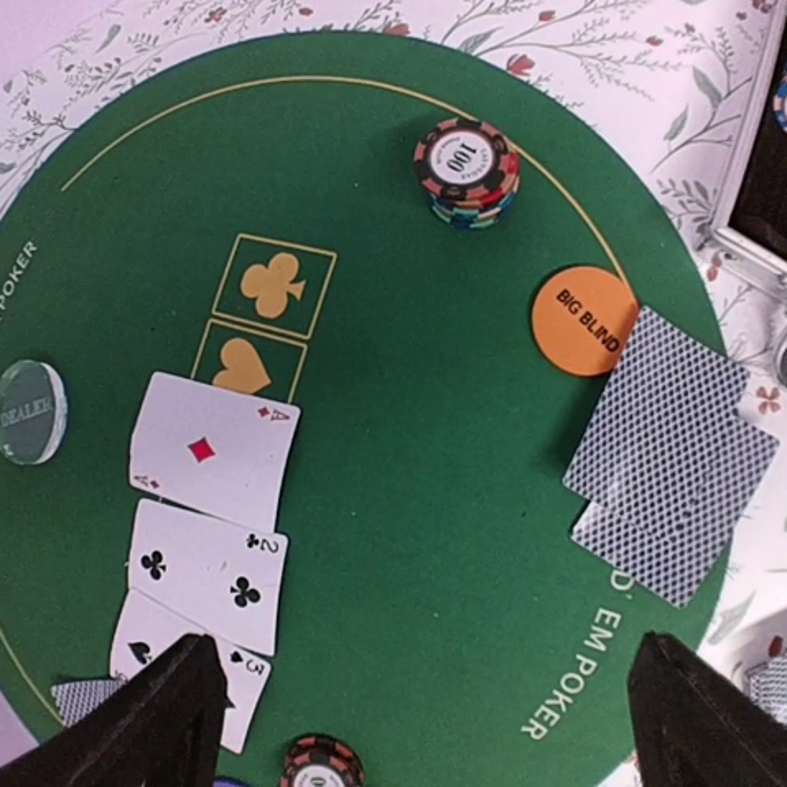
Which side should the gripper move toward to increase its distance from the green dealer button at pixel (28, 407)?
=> right
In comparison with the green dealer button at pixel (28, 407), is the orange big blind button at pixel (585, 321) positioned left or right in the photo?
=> right
